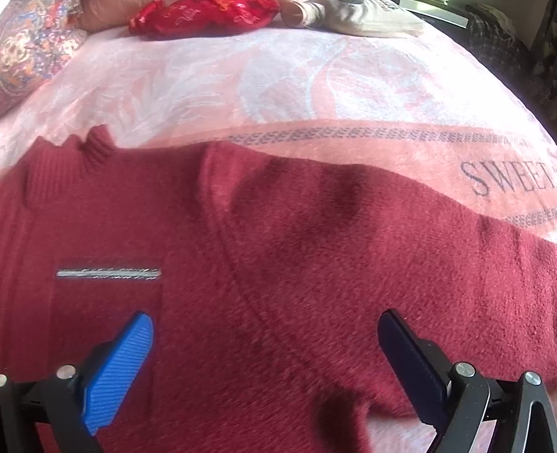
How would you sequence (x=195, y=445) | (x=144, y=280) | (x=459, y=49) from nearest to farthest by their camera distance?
(x=195, y=445)
(x=144, y=280)
(x=459, y=49)

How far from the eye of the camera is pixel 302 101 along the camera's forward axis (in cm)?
25.7

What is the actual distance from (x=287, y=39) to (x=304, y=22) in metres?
0.07

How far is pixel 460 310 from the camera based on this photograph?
0.14 meters

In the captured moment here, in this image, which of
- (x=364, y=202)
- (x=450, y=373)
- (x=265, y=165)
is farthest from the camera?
(x=265, y=165)

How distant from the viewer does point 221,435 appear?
0.11 metres

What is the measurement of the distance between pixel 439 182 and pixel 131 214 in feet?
0.80

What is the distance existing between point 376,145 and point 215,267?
0.17 meters

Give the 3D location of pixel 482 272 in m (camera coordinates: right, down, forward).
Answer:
(0.145, 0.031, 0.158)

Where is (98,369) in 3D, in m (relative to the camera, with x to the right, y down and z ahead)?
(-0.054, 0.043, 0.064)

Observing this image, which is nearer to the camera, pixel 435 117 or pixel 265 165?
pixel 265 165

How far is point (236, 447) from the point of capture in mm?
106

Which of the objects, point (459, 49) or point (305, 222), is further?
point (459, 49)

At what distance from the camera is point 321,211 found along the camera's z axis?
0.17 metres

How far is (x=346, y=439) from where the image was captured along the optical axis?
0.11 metres

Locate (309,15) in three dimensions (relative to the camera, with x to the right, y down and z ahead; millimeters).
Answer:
(57, -350, 368)

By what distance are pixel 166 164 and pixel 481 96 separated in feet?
1.43

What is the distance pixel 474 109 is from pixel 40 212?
49.7cm

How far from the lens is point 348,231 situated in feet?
0.54

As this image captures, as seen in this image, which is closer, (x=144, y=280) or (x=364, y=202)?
(x=144, y=280)

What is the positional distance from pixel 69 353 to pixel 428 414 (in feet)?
0.61

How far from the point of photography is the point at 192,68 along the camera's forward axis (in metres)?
0.31

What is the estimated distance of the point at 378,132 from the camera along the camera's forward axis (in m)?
0.24
